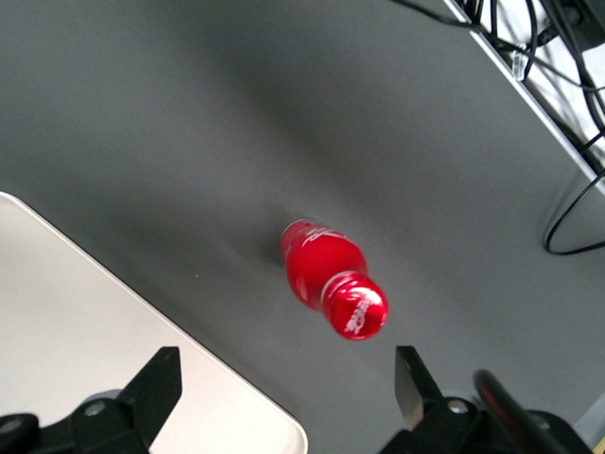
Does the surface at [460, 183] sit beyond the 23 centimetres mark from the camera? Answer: yep
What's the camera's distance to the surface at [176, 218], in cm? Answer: 32 centimetres
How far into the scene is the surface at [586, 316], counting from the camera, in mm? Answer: 391 millimetres
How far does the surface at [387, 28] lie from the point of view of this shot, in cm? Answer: 33 centimetres
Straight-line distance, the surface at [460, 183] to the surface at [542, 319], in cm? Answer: 17 centimetres
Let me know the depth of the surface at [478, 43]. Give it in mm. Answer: 343 millimetres
